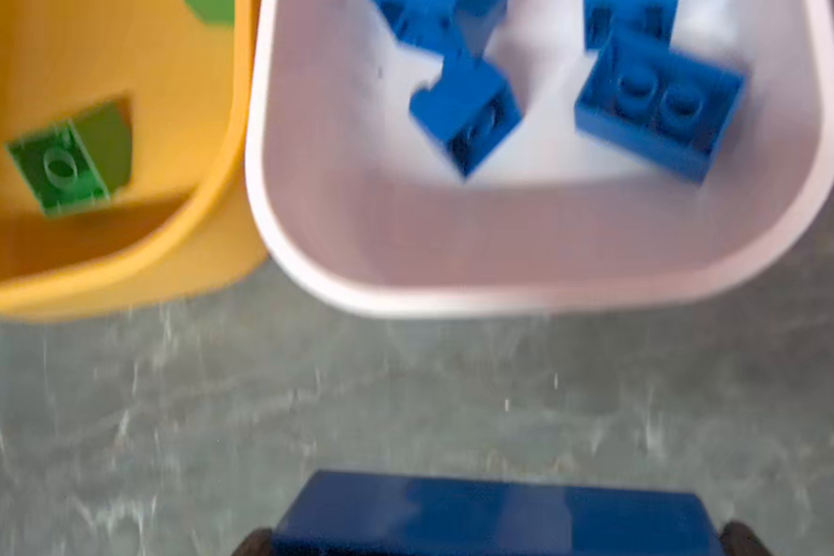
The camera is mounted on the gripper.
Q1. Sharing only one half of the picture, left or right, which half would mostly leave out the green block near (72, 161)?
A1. right

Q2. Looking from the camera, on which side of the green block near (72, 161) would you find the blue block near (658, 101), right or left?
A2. right

